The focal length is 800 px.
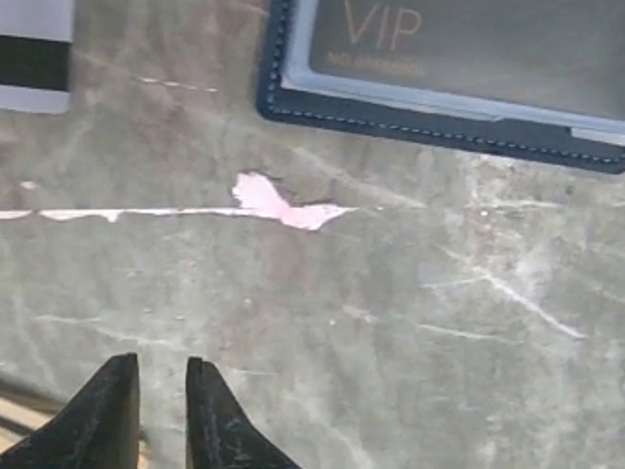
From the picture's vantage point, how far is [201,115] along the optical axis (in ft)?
0.720

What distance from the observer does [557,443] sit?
26.4 centimetres

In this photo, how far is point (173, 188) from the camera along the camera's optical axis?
22.5 cm

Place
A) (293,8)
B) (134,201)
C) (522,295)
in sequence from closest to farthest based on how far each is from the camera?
(293,8), (134,201), (522,295)

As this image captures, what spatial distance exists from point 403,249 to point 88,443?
15.4 cm

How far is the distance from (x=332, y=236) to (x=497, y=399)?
0.076 meters

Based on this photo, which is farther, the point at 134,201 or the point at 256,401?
the point at 256,401

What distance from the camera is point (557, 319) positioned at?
0.820 feet

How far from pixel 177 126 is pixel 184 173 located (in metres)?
0.013

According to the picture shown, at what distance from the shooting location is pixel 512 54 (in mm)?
210

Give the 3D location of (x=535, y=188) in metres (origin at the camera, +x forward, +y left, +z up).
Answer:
(0.236, -0.061, 0.012)

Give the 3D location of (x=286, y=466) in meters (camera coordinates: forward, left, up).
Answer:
(0.093, 0.003, -0.027)

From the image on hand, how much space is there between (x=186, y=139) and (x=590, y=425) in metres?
0.155

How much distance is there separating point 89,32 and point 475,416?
0.163 m

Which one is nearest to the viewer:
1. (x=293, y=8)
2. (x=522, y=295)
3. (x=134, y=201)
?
(x=293, y=8)

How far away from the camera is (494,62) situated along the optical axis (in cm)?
21.1

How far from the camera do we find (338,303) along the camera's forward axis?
0.791 ft

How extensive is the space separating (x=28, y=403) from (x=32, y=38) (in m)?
0.113

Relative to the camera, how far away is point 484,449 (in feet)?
0.861

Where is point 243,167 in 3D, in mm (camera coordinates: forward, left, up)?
(225, 20, 18)

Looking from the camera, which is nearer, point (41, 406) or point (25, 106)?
point (25, 106)

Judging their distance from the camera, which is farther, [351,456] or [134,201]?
[351,456]

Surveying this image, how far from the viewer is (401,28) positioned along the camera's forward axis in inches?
8.08
